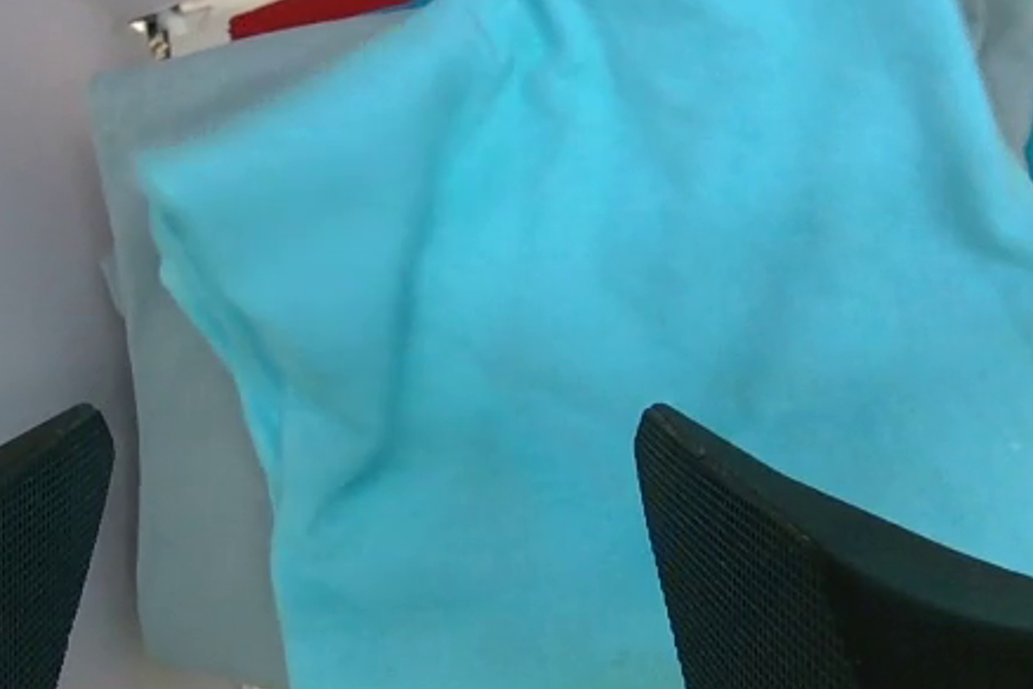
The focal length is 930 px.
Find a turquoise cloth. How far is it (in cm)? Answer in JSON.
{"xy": [680, 161], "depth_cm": 23.2}
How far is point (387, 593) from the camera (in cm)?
24.5
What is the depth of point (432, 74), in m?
0.236
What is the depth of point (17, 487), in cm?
11.4
